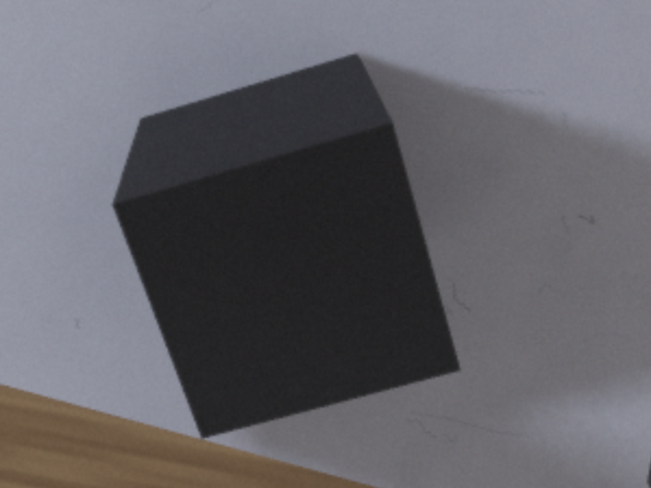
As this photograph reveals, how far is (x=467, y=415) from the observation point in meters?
0.14

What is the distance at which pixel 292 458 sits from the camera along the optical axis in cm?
14.2

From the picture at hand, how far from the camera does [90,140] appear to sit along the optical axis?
0.391 ft

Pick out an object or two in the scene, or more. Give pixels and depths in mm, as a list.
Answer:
- cube [284,247]: 96 mm

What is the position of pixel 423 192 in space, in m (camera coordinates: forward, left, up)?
(0.126, -0.013, 0.007)

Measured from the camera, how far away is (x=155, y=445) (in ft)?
0.47

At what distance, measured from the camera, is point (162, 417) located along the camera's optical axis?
13.7 cm

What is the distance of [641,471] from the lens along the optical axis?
0.15 m

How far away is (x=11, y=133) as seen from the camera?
0.386 feet

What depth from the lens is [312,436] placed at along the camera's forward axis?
14.1 cm
